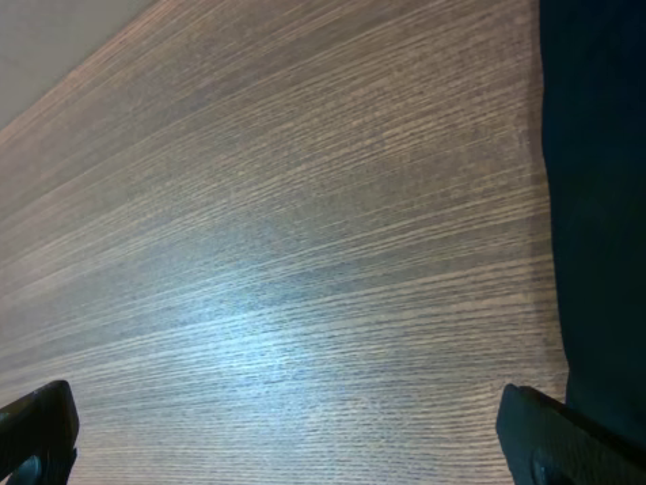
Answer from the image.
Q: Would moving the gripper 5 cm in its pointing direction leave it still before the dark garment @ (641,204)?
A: Yes.
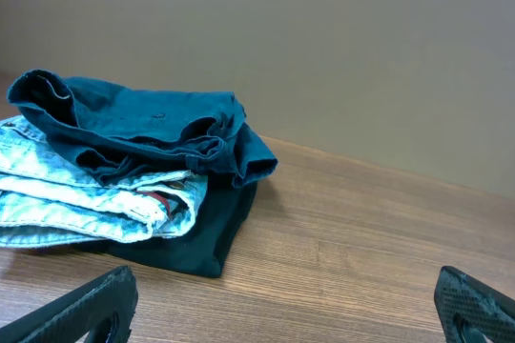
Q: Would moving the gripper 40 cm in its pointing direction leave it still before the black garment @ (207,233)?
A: No.
